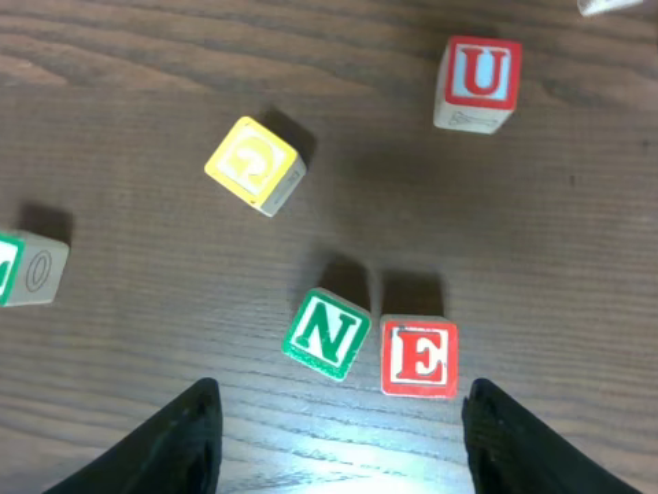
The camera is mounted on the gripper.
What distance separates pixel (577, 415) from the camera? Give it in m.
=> Close to 0.200 m.
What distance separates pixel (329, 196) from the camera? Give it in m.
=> Close to 0.217 m.
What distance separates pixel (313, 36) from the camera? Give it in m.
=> Close to 0.223 m.
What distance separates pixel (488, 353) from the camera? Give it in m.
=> Close to 0.206 m.
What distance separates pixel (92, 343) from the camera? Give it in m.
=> Close to 0.223 m.
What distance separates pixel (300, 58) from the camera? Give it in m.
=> Close to 0.222 m.
